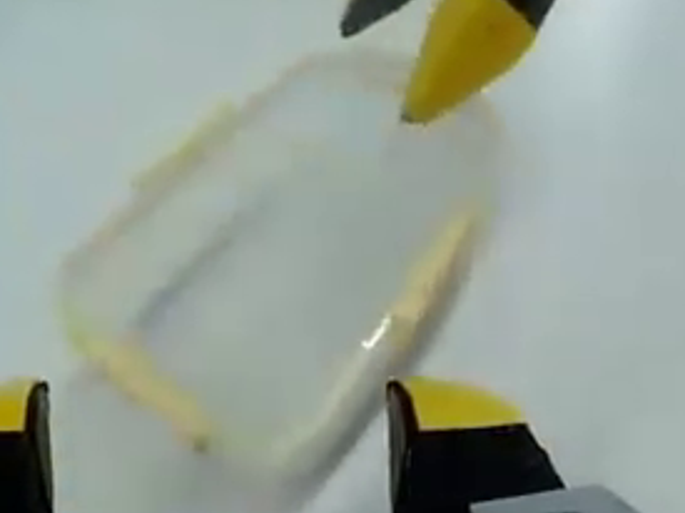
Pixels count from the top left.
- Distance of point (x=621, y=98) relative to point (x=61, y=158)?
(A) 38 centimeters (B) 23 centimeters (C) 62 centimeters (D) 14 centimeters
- (A)
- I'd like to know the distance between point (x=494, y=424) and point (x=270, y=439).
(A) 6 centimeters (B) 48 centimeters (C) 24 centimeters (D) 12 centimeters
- (D)
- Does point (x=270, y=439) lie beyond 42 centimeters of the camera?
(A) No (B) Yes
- (A)
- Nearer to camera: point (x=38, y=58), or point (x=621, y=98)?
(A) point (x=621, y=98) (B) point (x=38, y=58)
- (A)
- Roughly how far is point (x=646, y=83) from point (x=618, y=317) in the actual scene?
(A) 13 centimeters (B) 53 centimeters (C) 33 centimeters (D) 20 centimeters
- (D)
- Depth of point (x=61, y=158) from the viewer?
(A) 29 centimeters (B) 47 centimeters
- (A)
